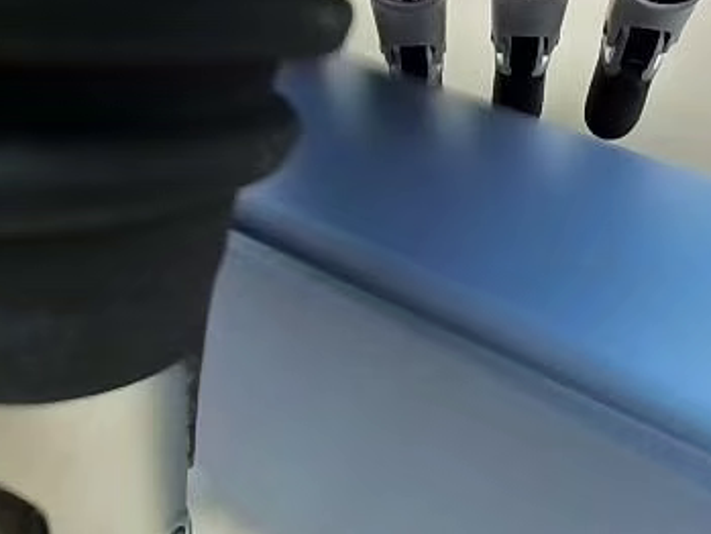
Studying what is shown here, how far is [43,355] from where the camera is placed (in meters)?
0.079

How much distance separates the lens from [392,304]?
12.1 centimetres

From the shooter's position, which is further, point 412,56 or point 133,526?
point 412,56

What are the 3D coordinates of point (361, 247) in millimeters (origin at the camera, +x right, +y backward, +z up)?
(1, -122, 4)

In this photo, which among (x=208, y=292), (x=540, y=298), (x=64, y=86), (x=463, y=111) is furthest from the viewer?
(x=463, y=111)

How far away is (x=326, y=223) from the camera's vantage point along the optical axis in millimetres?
123

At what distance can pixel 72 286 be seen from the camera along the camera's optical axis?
0.074 meters

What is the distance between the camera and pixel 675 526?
118 mm

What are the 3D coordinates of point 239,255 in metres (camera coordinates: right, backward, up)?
(-0.023, -0.131, 0.002)

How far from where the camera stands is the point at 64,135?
0.062 meters

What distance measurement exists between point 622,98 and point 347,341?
0.117 metres

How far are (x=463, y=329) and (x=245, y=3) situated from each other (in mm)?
71

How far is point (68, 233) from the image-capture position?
6.9 centimetres

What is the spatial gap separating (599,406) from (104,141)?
0.289 ft

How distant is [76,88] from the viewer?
6.2 centimetres

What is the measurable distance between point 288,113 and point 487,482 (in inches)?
4.11

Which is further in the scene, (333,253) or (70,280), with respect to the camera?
(333,253)
